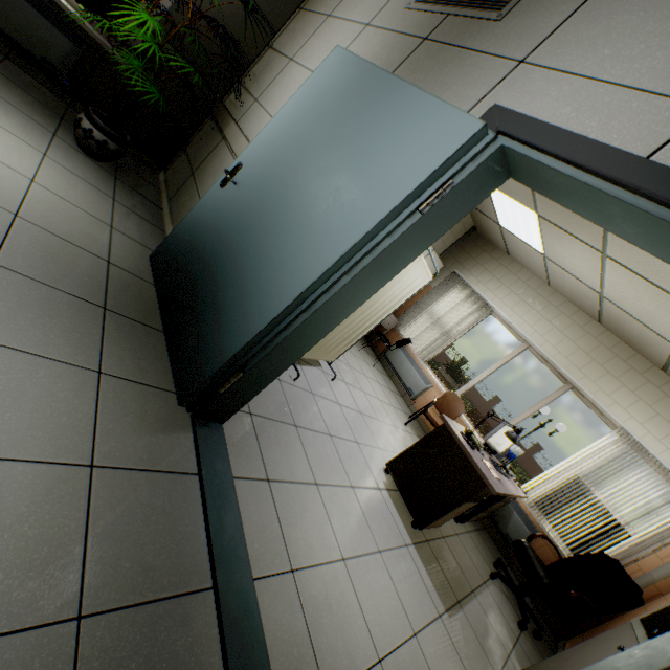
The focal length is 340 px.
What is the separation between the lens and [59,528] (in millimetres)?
1130

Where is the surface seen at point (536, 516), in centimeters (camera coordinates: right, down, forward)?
(284, 256, 473)

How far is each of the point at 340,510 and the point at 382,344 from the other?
203 inches

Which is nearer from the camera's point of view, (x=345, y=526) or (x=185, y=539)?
(x=185, y=539)

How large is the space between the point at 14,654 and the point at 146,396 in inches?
41.1

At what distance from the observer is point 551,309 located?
5.74m

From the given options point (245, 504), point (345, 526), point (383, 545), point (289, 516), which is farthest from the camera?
point (383, 545)

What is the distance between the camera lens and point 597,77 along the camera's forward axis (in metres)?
1.29

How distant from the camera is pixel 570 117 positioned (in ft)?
4.25

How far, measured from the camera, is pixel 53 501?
117 centimetres

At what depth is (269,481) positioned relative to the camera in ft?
6.83

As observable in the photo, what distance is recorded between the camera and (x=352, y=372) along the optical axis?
200 inches

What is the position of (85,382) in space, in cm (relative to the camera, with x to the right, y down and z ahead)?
(-116, 22, 156)

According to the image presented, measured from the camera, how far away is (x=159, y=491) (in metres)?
1.49

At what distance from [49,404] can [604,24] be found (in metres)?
2.75

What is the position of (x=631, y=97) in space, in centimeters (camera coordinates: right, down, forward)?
(105, -84, 119)

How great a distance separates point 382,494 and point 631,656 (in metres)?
2.49

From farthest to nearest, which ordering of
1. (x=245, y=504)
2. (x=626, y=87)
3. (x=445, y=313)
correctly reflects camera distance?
(x=445, y=313) → (x=245, y=504) → (x=626, y=87)

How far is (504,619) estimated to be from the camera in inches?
135

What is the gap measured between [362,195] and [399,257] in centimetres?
35

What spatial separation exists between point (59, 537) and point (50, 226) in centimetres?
185

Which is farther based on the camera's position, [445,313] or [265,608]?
[445,313]

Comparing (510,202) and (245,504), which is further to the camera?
(510,202)
